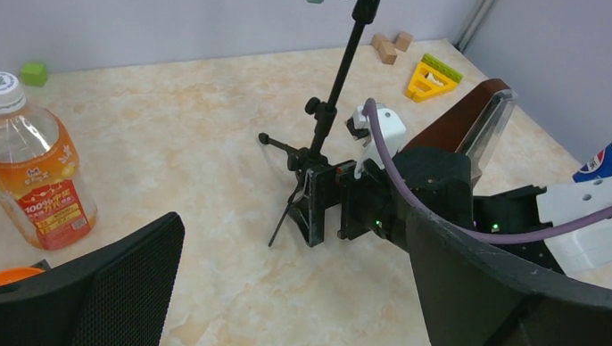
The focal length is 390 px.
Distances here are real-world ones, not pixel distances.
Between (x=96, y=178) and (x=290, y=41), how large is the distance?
0.452 meters

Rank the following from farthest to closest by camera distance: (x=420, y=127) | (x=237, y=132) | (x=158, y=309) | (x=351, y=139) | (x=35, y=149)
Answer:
1. (x=420, y=127)
2. (x=351, y=139)
3. (x=237, y=132)
4. (x=35, y=149)
5. (x=158, y=309)

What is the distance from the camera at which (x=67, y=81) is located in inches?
23.18

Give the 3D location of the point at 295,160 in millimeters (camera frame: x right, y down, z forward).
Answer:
(-14, -17, 507)

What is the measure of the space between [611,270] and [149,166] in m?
0.709

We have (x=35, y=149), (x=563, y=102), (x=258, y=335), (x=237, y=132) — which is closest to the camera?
(x=35, y=149)

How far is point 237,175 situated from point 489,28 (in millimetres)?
754

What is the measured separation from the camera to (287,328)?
0.433 m

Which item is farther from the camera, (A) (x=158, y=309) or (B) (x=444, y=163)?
(B) (x=444, y=163)

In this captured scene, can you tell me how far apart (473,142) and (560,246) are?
0.708 ft

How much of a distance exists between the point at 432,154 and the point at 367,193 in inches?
3.91

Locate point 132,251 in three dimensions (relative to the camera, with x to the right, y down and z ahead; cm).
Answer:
(-4.5, 2.0, 9.9)

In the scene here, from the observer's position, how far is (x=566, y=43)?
2.614 feet

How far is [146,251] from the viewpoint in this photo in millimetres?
106

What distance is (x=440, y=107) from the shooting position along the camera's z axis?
2.552 feet

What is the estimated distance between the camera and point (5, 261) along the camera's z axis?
404 millimetres

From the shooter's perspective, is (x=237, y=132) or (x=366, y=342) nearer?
(x=366, y=342)

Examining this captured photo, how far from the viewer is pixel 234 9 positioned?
654 millimetres

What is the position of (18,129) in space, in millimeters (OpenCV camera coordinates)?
(-244, -37, 316)

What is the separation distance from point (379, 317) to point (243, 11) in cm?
53.4

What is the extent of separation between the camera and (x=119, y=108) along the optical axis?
580 mm

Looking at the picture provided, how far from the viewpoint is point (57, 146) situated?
338 mm

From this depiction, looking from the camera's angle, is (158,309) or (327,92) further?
(327,92)
